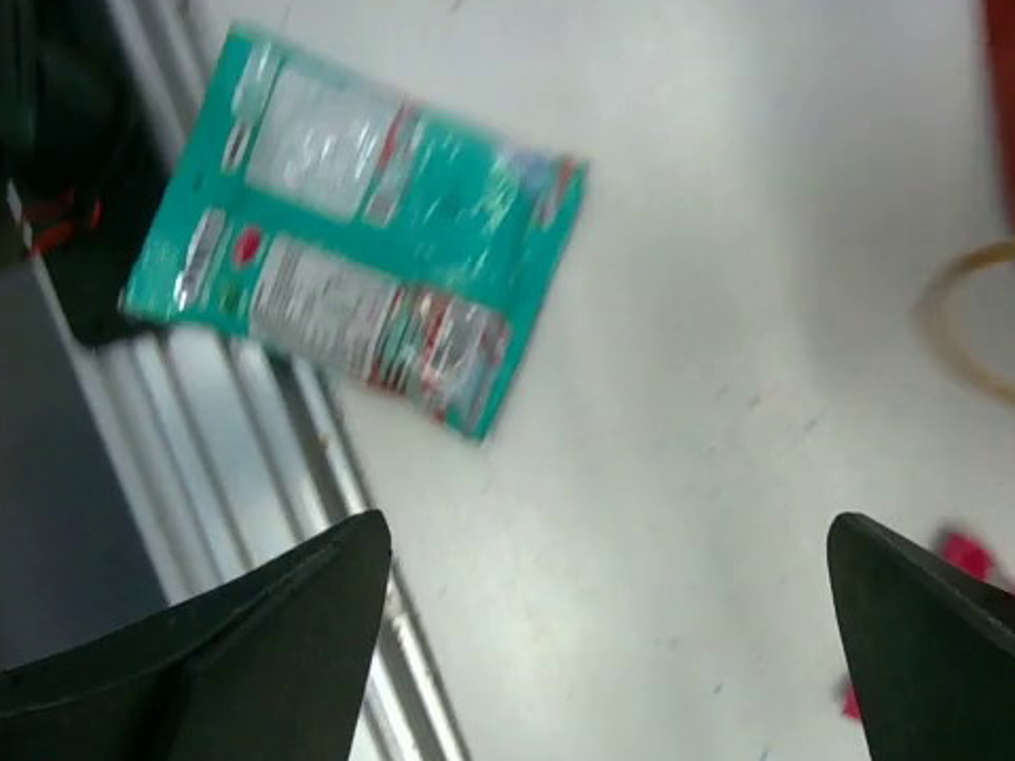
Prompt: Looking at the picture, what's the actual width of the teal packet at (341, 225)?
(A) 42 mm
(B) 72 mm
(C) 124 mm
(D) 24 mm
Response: (C)

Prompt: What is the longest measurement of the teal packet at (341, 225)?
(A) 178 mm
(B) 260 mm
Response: (A)

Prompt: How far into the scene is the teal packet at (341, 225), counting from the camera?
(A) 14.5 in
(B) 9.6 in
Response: (A)

